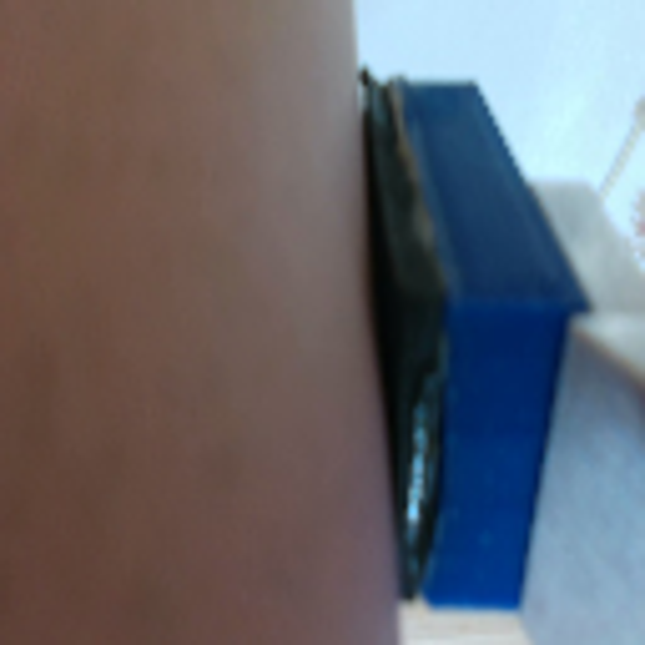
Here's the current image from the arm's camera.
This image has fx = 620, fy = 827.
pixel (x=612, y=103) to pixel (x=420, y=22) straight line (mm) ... 79
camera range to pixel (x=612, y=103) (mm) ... 243
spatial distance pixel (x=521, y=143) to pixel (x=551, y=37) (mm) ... 33
